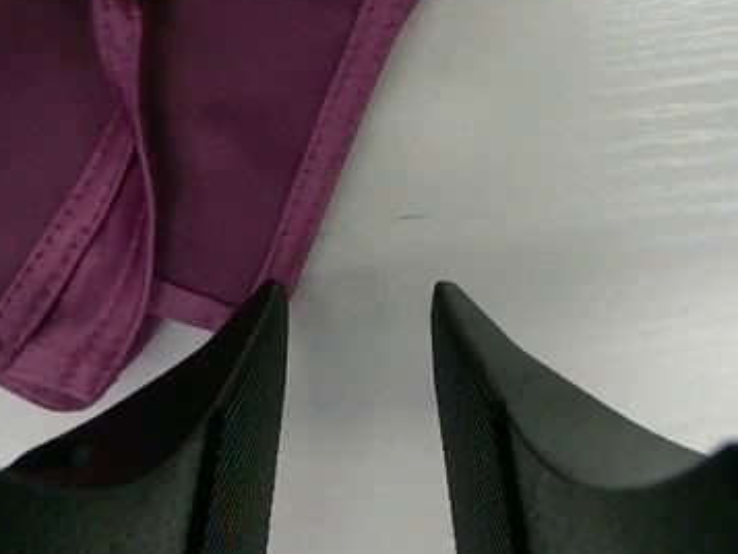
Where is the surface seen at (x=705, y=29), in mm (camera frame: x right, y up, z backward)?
(59, 43, -138)

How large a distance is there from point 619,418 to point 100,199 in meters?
0.10

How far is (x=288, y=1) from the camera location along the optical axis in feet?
0.46

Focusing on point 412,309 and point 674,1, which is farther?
point 412,309

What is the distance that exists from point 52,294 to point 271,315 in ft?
0.16

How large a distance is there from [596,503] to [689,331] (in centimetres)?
12.0

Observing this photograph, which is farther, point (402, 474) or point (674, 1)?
point (402, 474)

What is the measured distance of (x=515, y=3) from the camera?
0.464 feet

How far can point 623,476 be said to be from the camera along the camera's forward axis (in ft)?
0.23

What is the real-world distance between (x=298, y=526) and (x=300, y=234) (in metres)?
0.07

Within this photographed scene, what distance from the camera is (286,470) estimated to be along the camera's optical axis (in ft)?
0.60

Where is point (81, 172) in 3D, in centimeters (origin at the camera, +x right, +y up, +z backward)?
(-5.2, 1.9, -14.6)

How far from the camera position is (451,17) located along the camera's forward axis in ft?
0.47

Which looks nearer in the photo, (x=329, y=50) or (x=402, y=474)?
(x=329, y=50)

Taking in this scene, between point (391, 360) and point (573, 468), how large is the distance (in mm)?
99

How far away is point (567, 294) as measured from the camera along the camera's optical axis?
159 mm

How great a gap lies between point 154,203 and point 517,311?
7.3cm

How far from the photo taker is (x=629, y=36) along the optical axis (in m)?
0.14

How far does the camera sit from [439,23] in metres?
0.14

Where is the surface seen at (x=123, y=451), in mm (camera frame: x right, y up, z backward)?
(-23, -16, -77)

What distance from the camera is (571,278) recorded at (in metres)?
0.16
